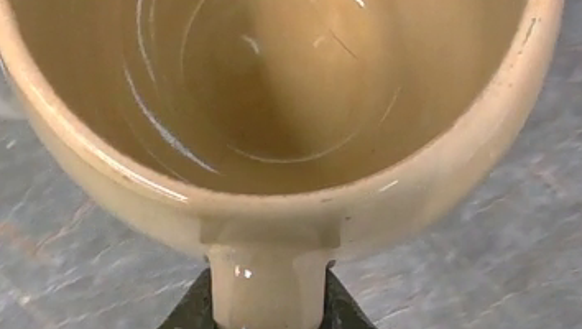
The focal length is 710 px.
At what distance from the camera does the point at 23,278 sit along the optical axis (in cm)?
34.2

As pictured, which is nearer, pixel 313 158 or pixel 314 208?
pixel 314 208

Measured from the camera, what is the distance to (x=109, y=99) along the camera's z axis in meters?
0.132

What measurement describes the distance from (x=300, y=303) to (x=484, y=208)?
0.258 metres

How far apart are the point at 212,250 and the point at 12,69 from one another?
39 mm

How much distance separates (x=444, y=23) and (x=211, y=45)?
2.08 inches

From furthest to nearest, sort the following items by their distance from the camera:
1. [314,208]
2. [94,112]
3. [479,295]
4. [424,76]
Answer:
[479,295], [424,76], [94,112], [314,208]

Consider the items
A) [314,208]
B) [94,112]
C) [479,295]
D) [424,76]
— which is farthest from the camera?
[479,295]

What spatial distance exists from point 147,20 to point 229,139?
0.033 metres

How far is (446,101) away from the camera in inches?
5.22

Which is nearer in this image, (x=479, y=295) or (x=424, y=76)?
(x=424, y=76)

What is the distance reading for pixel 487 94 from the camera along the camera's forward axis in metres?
0.101

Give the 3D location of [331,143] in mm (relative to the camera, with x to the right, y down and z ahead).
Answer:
(9, -4, 160)

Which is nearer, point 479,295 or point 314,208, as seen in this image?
point 314,208

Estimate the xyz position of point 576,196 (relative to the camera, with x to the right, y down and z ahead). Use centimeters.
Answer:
(13.9, 1.6, 35.0)

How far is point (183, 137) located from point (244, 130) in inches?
0.62

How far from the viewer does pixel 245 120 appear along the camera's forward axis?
0.163m

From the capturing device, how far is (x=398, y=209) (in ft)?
0.344

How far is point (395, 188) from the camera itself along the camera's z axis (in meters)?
0.100

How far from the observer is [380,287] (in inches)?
13.37

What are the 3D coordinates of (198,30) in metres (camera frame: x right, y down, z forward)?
(-0.021, -0.030, 0.160)

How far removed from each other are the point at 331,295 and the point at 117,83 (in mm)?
58

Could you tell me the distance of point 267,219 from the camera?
3.92 inches
